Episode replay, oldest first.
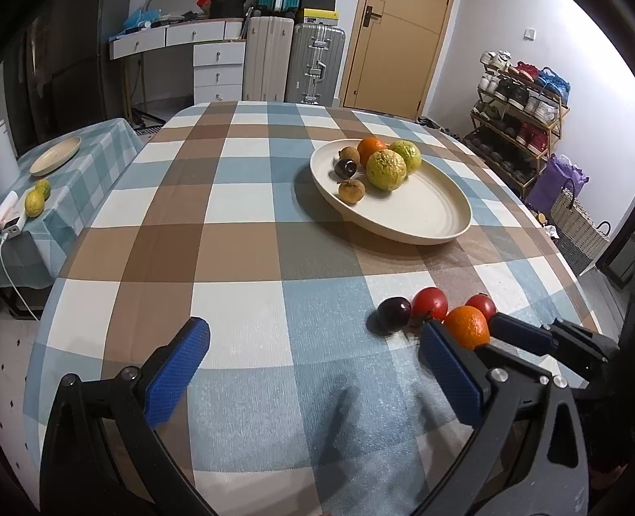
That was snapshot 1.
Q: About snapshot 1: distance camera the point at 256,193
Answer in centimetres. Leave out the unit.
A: 29.1
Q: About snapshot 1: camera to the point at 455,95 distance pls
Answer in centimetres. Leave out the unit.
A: 219.6
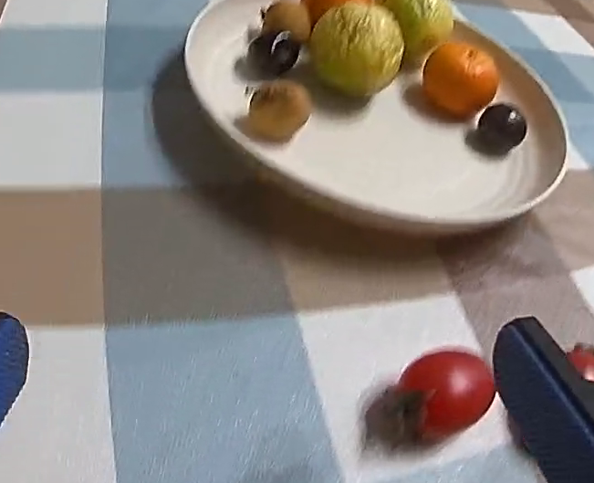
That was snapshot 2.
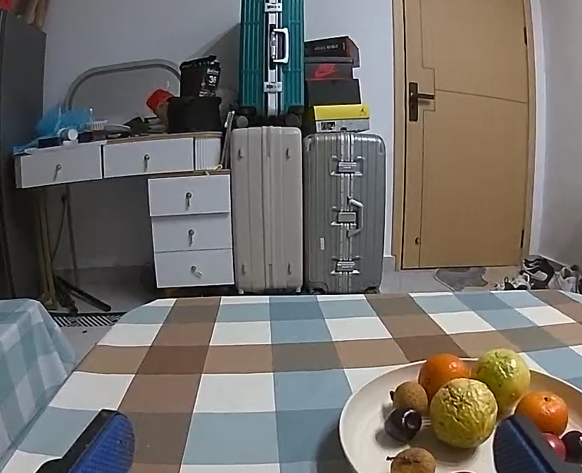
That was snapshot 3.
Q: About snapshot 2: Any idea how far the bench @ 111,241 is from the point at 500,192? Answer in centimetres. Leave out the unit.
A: 20.7
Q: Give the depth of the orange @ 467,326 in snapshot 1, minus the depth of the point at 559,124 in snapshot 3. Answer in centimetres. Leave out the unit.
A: -259.6
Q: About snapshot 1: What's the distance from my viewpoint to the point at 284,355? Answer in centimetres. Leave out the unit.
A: 17.5
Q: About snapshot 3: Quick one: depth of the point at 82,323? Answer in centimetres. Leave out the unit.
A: 192.4
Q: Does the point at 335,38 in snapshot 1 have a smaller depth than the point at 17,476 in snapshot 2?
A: no
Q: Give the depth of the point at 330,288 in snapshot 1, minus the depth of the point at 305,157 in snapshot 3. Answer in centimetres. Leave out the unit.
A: -179.7
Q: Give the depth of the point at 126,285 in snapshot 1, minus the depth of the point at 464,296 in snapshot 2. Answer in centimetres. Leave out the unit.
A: -7.6
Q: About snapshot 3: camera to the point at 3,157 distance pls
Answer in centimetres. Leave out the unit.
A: 188.4
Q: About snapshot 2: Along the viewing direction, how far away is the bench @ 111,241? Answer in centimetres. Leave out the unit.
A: 23.3
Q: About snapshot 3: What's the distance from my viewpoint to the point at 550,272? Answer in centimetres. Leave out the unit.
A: 254.9
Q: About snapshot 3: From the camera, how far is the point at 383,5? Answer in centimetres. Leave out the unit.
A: 257.3
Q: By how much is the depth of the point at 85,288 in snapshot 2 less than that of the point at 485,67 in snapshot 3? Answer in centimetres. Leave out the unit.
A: 254.3
